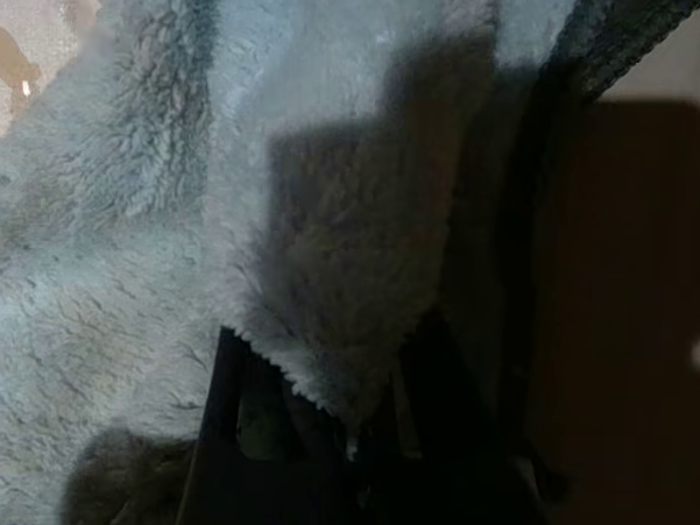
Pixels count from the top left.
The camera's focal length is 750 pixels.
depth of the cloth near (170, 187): 12.3 centimetres
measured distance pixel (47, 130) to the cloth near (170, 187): 2.4 centimetres
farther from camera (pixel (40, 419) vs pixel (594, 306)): pixel (594, 306)
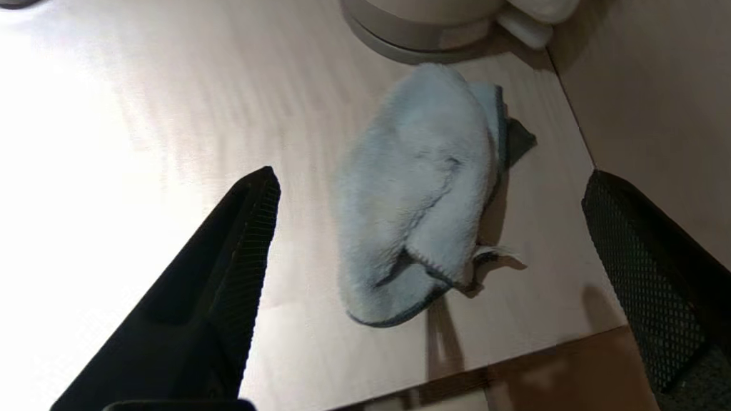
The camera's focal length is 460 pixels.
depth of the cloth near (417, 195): 26.8 centimetres
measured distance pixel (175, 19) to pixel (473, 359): 34.2 centimetres
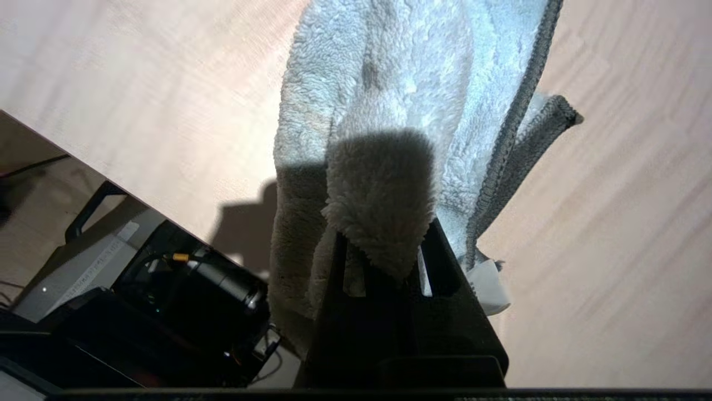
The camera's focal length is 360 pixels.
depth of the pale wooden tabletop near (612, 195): 19.7 centimetres
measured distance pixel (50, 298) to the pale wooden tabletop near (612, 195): 95.1 centimetres
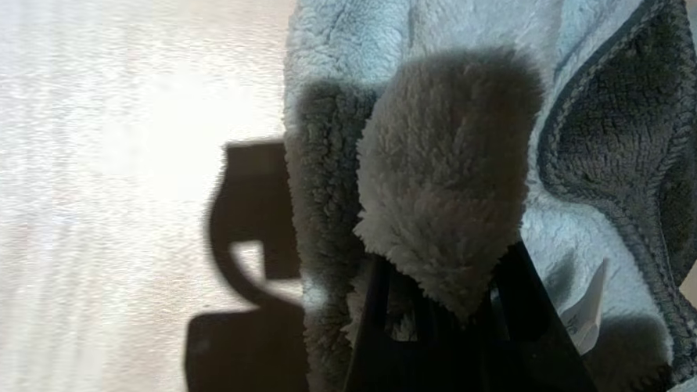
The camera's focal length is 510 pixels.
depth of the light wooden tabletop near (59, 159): 12.4 centimetres
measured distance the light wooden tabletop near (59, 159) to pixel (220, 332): 5.6 centimetres
